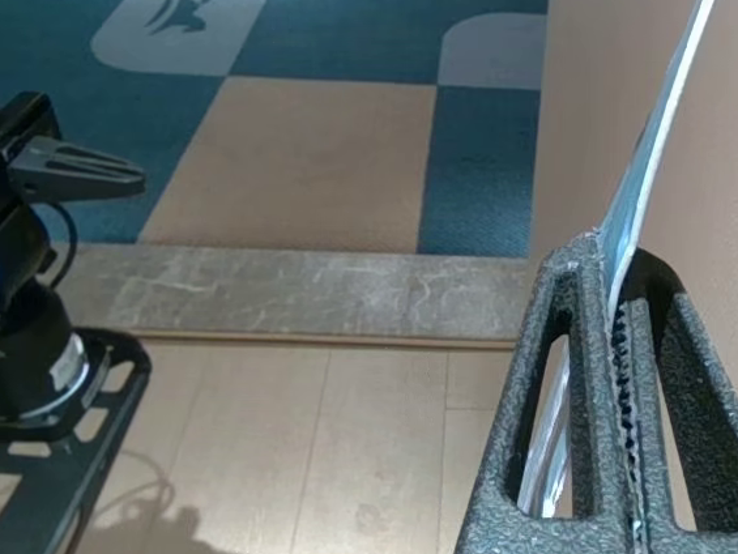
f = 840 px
closer to camera (the point at (x=482, y=374) vs the point at (x=374, y=89)):
the point at (x=482, y=374)
camera range gap the point at (x=141, y=76) over the point at (x=260, y=205):
0.45 meters
depth to the point at (x=127, y=79):
2.21 meters
distance camera to the point at (x=216, y=76):
2.20 meters
